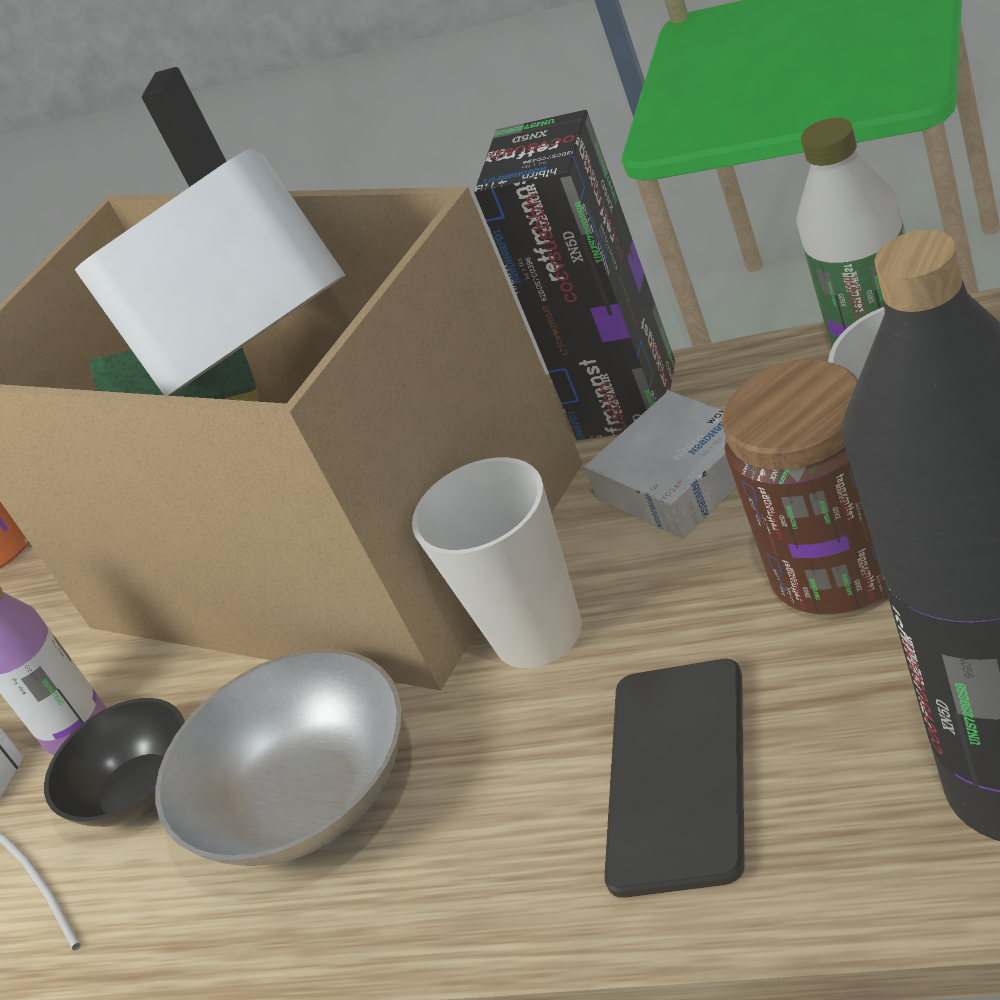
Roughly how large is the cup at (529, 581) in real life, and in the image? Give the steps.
True size ≈ 12.3 cm
Edge pixels: (453, 471), (573, 643)
Size in the image = √((573 − 453)² + (643 − 471)²) = 210 px
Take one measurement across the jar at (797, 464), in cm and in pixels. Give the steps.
True size ≈ 14.0 cm
Edge pixels: (784, 363), (818, 613)
Size in the image = √((818 − 784)² + (613 − 363)²) = 252 px
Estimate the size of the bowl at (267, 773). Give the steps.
True size ≈ 14.9 cm
Edge pixels: (190, 851), (377, 664)
Size in the image = √((377 − 190)² + (851 − 664)²) = 264 px
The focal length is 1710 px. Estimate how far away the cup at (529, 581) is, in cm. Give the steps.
Depth = focal length × true size / size in the image = 1710 × 12.3 / 210 = 100.2 cm
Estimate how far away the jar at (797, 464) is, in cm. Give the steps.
Depth = focal length × true size / size in the image = 1710 × 14.0 / 252 = 95.0 cm
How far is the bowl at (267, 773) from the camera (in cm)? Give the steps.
Depth = focal length × true size / size in the image = 1710 × 14.9 / 264 = 96.5 cm
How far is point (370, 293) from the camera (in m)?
1.096
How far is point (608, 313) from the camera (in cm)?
107.0
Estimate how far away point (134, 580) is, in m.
1.098
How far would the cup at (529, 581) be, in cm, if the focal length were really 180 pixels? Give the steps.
Depth = focal length × true size / size in the image = 180 × 12.3 / 210 = 10.5 cm
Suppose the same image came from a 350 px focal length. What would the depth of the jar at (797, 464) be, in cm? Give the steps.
Depth = focal length × true size / size in the image = 350 × 14.0 / 252 = 19.4 cm
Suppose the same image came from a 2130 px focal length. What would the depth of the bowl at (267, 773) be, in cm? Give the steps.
Depth = focal length × true size / size in the image = 2130 × 14.9 / 264 = 120.2 cm
